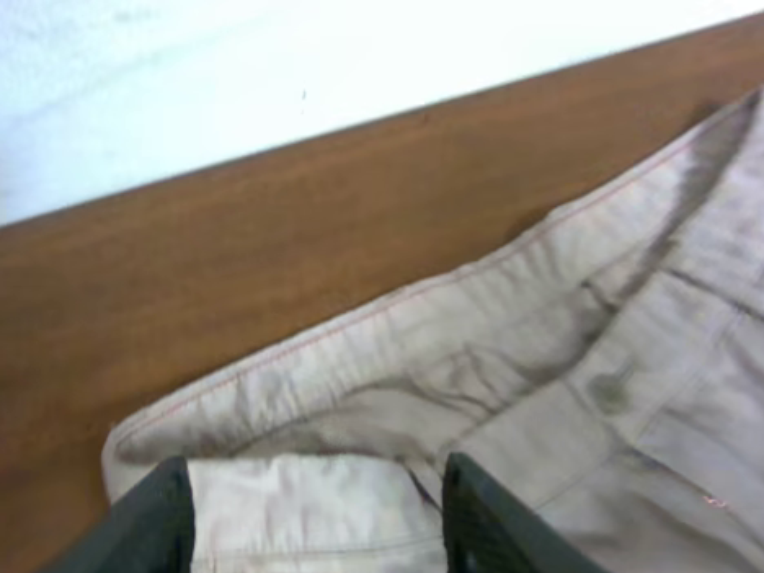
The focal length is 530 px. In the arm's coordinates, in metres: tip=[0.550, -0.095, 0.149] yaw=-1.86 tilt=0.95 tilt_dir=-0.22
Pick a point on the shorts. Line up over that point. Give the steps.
Shorts: pixel (320, 515)
Spot straight below the gripper: (351, 538)
Error right in the picture: about -0.013 m
Error up in the picture: about 0.010 m
Picture right, in the arm's axes = (cos(yaw), sin(yaw)) = (cos(-1.86), sin(-1.86)) = (-0.285, -0.958)
Picture up, in the arm's axes = (-sin(yaw), cos(yaw)) = (0.958, -0.285)
Move = error right * picture right + error up * picture up = -0.013 * (-0.285, -0.958) + 0.010 * (0.958, -0.285) = (0.013, 0.010) m
Goal = tip + move = (0.550, -0.095) + (0.013, 0.010) = (0.563, -0.085) m
Distance to move = sqrt(0.013^2 + 0.010^2) = 0.016 m
Lined up before moving (within 0.02 m)? 0.016 < 0.02, so yes
